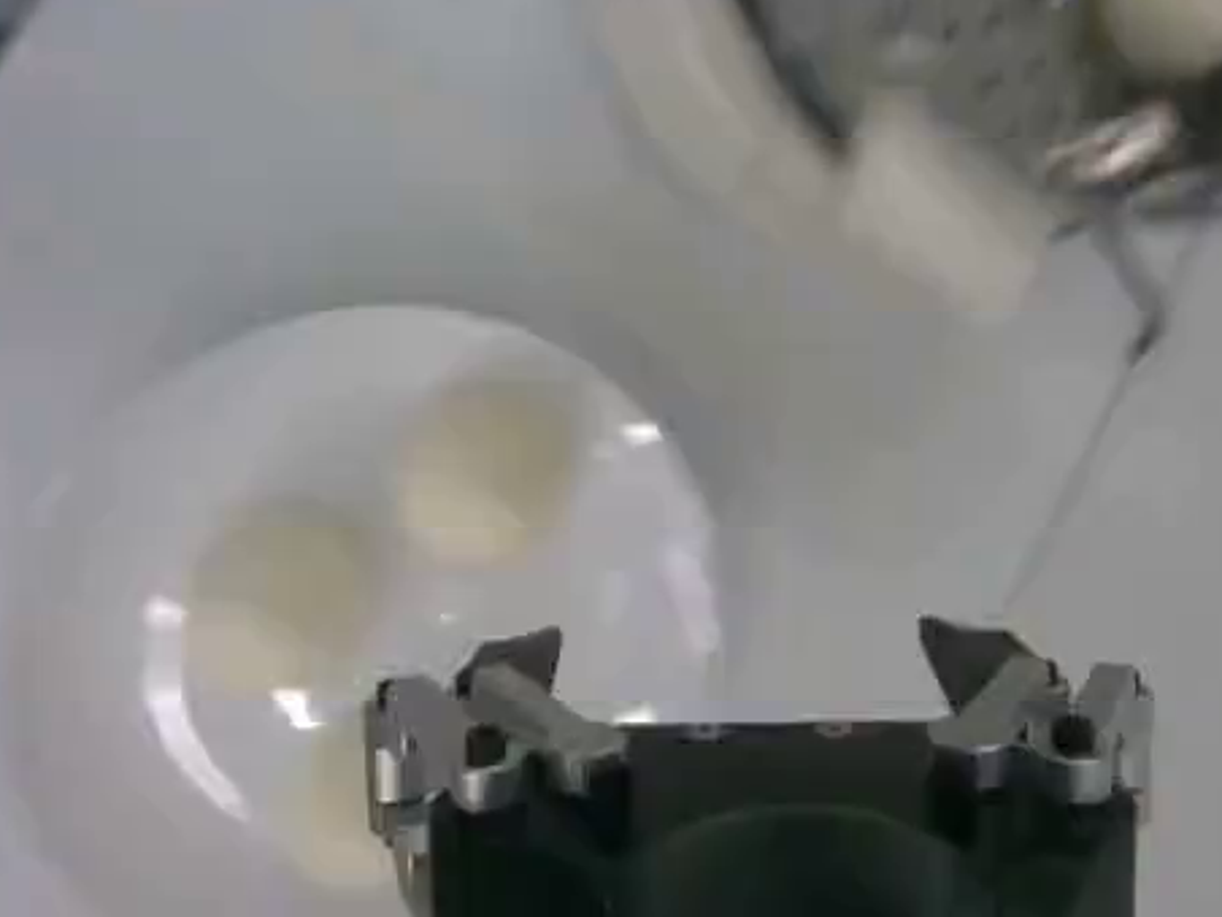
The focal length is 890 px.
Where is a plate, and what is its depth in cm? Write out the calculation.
Position in the image: (106, 572)
Opposite edges: (42, 815), (628, 398)
Span in the image = √((628 - 42)² + (815 - 398)²) = 719 px
Actual span ≈ 29.7 cm
Distance = focal length × actual span / span in the image = 890 × 29.7 / 719 = 36.8 cm
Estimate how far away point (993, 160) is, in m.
0.282
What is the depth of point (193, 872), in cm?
38.2
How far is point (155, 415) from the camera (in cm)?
34.9
